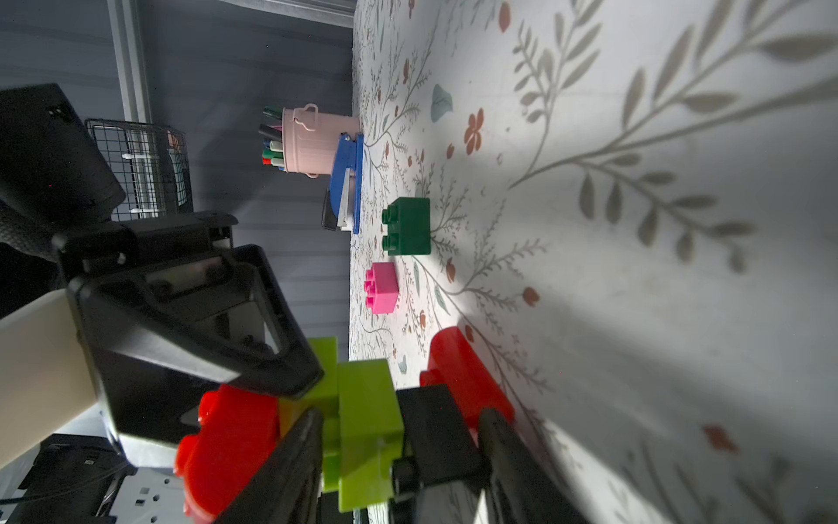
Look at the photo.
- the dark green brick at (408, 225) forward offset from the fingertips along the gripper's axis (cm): 9.4
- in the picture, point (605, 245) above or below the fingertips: above
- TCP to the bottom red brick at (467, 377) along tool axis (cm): 1.6
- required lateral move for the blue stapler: left
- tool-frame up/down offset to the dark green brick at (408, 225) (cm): 2.8 up
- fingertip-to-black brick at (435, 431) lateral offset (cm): 0.8 to the right
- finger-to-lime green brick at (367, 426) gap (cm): 1.6
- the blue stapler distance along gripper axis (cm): 36.3
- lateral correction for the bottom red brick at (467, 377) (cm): 2.2 to the right
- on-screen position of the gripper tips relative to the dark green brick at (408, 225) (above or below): below
